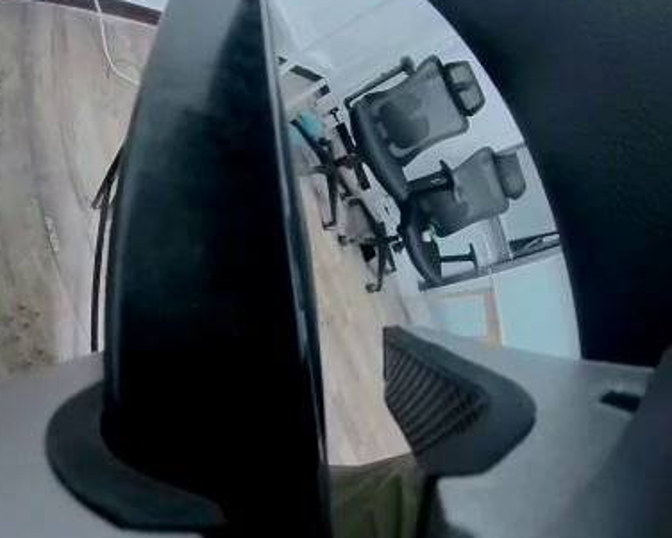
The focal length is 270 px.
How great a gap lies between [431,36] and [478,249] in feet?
5.846

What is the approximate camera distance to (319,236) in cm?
149.3

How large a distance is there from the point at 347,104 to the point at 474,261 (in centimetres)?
126.8

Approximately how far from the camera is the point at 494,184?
1658mm

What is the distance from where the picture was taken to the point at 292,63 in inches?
33.95

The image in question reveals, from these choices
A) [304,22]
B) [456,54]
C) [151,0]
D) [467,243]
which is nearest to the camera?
[151,0]

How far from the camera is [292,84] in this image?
1547mm

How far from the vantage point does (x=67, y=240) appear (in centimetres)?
47.7

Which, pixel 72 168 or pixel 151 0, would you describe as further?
pixel 151 0

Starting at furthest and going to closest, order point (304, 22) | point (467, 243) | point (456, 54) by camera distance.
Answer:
point (467, 243) → point (456, 54) → point (304, 22)

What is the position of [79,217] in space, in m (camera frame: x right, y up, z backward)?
(-0.656, 0.098, -0.505)

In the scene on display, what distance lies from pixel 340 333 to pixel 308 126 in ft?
4.253

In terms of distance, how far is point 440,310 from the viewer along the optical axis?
2737mm

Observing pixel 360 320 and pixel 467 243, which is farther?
pixel 467 243

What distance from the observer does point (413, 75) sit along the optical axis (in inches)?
51.63

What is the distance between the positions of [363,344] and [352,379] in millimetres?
244

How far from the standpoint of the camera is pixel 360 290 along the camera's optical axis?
178.5 centimetres

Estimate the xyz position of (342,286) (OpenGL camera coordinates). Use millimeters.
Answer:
(37, -105, -1600)

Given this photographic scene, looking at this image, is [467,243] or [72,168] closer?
[72,168]

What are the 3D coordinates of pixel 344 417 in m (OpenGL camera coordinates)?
(0.054, -0.766, -1.374)

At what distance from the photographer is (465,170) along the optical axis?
5.283 feet

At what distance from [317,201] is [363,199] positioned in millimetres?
565

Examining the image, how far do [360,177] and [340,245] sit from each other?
75.3 centimetres
